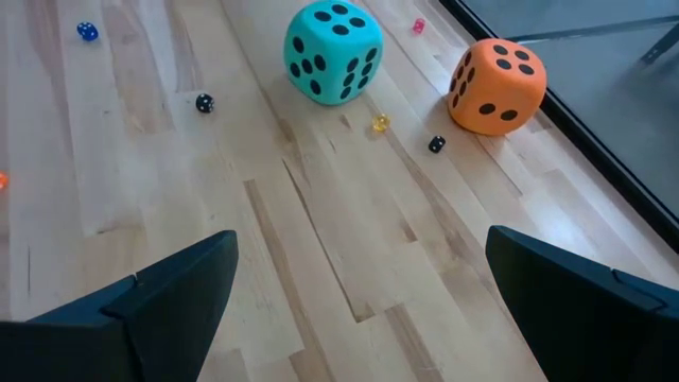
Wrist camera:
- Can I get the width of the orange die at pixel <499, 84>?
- approximately 101 mm
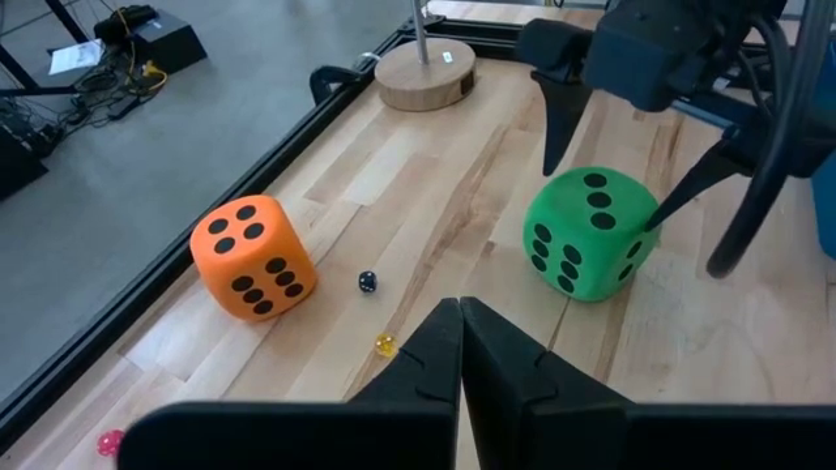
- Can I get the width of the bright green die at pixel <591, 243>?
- approximately 96 mm
